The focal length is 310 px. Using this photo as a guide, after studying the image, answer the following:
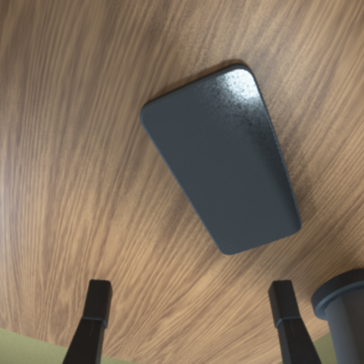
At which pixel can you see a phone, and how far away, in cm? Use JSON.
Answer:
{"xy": [226, 158], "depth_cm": 20.2}

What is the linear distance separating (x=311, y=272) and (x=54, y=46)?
0.311 m

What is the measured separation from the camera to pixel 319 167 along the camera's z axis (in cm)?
21.7

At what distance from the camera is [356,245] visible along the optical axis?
0.906 feet

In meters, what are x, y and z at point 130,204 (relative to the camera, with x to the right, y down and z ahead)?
(-0.040, 0.017, 0.237)

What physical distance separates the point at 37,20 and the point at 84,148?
9.2 cm

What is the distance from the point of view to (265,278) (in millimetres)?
303

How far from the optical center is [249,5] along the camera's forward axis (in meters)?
0.149

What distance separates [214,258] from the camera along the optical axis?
279 mm

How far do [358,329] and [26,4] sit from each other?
0.391m

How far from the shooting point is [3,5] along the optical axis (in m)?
0.140

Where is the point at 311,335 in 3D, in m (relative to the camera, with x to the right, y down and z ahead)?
(0.205, 0.236, 0.412)

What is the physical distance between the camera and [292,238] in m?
0.265

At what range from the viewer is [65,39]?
158mm
